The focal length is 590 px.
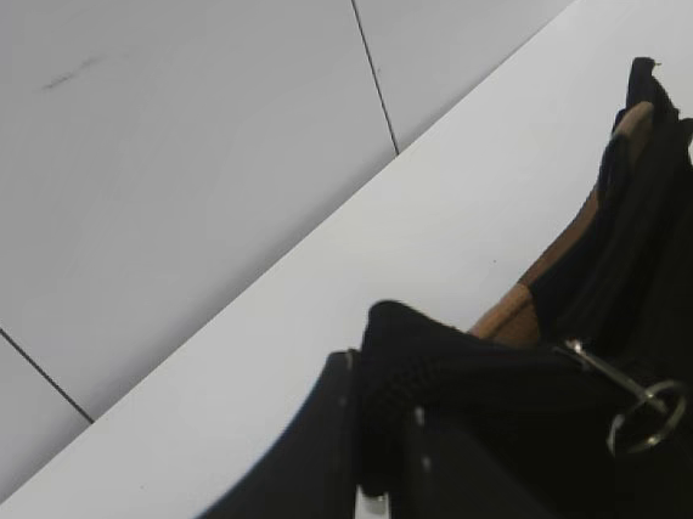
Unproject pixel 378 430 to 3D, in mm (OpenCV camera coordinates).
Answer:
(5, 27, 95)

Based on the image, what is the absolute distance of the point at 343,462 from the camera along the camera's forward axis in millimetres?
80

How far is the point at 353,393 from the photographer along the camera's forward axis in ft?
0.33

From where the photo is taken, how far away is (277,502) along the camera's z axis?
0.232 feet

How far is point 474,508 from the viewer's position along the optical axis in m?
0.07

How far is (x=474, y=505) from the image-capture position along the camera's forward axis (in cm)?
6.9

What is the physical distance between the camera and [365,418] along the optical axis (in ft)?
0.31

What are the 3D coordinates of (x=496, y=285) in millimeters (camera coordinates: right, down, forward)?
(121, 21, 479)

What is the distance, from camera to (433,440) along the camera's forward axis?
0.08m

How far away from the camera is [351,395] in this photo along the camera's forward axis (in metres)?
0.10

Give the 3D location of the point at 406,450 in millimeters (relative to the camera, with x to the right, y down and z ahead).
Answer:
(8, 26, 83)

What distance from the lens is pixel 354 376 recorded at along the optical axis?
0.350ft
